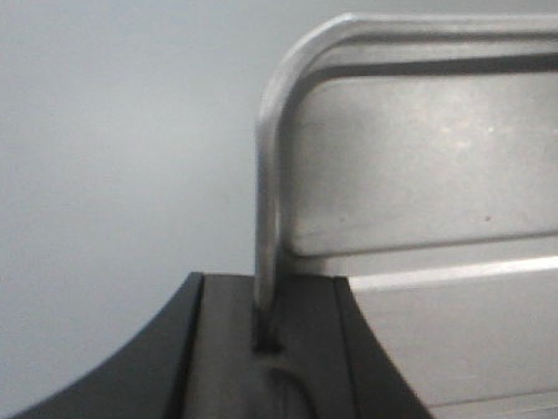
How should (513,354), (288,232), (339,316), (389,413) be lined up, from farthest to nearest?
(513,354) → (288,232) → (339,316) → (389,413)

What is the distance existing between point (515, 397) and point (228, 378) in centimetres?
12.0

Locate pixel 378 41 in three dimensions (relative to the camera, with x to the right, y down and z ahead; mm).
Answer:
(19, -32, 119)

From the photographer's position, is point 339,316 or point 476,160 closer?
point 339,316

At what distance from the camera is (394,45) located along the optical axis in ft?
0.401

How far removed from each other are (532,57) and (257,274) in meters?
0.083

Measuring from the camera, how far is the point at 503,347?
17.8 cm

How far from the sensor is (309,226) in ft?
0.468

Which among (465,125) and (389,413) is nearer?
(389,413)

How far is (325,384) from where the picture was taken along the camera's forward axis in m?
0.088

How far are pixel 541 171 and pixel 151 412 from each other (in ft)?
0.392

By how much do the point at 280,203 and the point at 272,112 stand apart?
0.080ft

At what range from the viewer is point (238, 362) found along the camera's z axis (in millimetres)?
98

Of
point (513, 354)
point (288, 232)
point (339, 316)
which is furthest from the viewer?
point (513, 354)

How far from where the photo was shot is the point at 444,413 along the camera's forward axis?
17.9 centimetres

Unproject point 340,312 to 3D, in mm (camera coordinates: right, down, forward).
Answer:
(11, 18, 109)

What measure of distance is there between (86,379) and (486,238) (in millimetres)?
113

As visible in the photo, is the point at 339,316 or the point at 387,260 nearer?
the point at 339,316

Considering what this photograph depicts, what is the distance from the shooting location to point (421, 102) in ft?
0.470

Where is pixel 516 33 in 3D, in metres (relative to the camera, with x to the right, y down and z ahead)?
(0.050, -0.037, 0.132)

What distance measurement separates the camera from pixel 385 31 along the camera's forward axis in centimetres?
11.6

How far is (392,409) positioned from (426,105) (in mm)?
81

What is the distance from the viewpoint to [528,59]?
145mm
